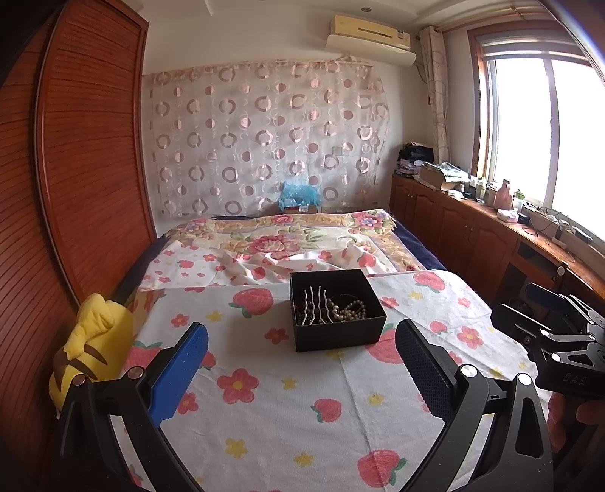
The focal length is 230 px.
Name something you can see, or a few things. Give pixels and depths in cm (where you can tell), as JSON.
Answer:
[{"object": "wooden wardrobe", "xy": [76, 170]}, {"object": "black open box", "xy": [337, 309], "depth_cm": 35.2}, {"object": "floral blanket", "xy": [280, 242], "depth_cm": 124.2}, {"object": "yellow plush toy", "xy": [91, 344]}]

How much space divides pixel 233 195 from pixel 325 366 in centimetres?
201.0

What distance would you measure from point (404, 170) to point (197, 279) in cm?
208.7

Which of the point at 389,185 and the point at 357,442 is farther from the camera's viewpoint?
the point at 389,185

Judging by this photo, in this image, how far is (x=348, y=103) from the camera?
5.804 ft

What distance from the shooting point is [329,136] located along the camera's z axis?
1915mm

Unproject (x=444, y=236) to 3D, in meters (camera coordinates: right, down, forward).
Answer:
(1.094, -0.163, 1.552)

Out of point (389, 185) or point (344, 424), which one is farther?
point (389, 185)

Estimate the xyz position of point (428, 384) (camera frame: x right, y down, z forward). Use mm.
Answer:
(49, 49, 71)

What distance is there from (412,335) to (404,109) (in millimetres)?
2536

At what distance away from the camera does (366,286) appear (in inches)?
14.67

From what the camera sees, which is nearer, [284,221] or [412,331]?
[412,331]

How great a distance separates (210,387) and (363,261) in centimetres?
74.7

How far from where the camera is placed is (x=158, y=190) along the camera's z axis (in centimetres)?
186.3

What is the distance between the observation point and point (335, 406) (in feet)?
0.779

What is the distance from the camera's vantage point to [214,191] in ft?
6.536

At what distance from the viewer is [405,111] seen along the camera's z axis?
73.16 inches

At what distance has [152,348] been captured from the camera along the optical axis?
0.294 metres
